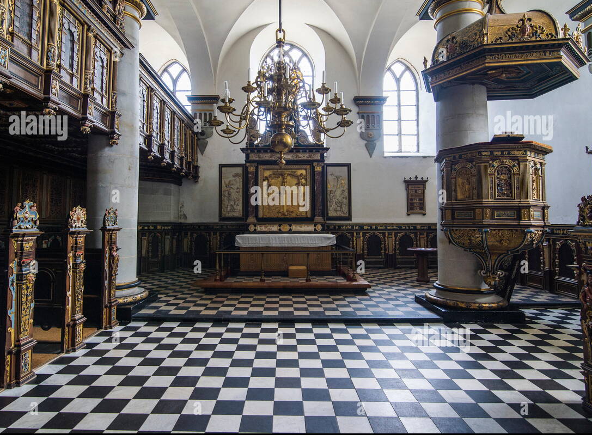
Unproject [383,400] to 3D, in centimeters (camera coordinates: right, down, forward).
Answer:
(78, 165, 296)

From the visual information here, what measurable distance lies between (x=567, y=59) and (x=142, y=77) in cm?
760

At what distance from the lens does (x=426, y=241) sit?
39.7 feet

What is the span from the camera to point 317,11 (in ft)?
38.0

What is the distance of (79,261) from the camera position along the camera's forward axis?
4145mm

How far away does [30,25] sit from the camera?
12.3ft

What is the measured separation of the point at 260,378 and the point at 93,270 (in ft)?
10.9

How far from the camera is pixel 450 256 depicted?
5.87 m

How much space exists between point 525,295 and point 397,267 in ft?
15.8

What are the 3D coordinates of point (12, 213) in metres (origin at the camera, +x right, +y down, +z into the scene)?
(-2.85, -0.04, 3.15)

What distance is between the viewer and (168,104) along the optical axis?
8821 mm

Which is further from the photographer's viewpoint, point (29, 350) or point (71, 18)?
point (71, 18)

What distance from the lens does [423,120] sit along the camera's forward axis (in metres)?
13.1

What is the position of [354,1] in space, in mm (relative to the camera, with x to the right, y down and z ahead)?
(1871, -7014, 10887)

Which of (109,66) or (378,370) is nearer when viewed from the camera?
(378,370)

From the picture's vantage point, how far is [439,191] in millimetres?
5750

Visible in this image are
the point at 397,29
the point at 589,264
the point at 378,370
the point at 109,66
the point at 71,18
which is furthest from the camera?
the point at 397,29

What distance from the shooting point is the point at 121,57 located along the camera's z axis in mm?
5737

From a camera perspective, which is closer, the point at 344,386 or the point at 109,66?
the point at 344,386

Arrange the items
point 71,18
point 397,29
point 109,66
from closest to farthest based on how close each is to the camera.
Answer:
point 71,18
point 109,66
point 397,29

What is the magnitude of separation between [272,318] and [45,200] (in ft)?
22.1

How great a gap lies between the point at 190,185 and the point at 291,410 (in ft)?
34.0
